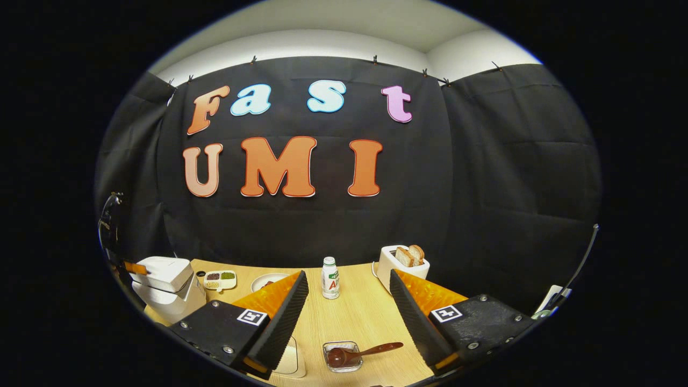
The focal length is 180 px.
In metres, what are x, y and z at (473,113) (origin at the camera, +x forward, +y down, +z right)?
(0.749, -0.599, 0.804)

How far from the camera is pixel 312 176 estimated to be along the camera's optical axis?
32.01 inches

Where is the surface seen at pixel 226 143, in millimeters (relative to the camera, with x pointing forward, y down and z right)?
(696, -316, -632)

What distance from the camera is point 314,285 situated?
61.1cm

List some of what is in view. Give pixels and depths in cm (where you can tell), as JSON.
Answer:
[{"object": "table", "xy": [349, 317], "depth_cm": 41.5}, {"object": "wooden spoon", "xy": [342, 356]}, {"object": "small bottle", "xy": [330, 277], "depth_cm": 50.0}]

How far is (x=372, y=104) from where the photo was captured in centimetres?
82.1

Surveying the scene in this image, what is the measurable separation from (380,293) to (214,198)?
0.95 m

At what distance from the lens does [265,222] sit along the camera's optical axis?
80.1 centimetres

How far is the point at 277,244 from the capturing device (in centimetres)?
82.8

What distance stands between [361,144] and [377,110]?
0.830 feet

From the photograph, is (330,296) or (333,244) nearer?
(330,296)

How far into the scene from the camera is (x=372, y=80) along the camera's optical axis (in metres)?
0.80

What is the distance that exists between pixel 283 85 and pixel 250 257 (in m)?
1.10

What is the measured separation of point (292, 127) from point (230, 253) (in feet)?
2.87

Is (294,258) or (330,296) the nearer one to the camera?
(330,296)

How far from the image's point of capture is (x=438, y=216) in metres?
1.00

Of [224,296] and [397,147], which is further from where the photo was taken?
[397,147]

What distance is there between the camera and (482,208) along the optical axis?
0.75 m
